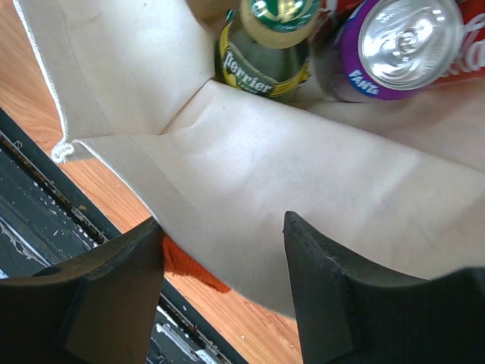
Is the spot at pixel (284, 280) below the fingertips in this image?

Yes.

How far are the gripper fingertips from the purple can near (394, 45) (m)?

0.134 m.

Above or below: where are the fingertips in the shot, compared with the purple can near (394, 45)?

Below.

